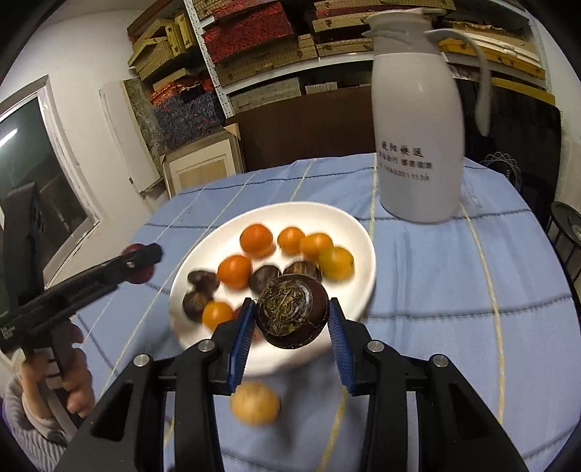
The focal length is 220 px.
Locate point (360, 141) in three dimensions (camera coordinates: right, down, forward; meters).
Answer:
(0.325, -0.506, 0.945)

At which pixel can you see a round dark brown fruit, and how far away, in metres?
[292, 316], 0.107 metres

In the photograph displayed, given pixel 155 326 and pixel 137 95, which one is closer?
pixel 155 326

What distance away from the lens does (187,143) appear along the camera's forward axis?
116.2 centimetres

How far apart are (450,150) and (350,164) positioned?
280 mm

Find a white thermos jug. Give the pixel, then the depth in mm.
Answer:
(418,120), 200 mm

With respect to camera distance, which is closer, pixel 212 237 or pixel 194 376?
pixel 194 376

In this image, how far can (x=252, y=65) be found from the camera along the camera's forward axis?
2.685 ft

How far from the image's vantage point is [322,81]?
0.878 metres

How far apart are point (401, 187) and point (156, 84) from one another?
1.679 metres

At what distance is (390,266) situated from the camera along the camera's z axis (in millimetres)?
247

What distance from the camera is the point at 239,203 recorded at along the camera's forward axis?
1.564ft

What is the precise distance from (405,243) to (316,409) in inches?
8.73

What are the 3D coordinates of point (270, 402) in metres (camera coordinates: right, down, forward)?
(-0.017, 0.126, 0.150)

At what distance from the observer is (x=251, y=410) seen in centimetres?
14.2

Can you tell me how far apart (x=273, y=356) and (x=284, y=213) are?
21.7 centimetres

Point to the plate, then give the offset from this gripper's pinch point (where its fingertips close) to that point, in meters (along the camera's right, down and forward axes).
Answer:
(360,232), offset (0.079, -0.054, 0.127)

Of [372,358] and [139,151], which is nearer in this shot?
[372,358]

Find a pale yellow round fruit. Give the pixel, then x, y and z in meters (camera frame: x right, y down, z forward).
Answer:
(255, 402), at (-0.029, 0.124, 0.146)

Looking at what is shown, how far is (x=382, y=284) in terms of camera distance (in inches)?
9.16

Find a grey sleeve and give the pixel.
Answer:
(37,443)

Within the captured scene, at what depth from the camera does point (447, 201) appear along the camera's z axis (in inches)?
9.95
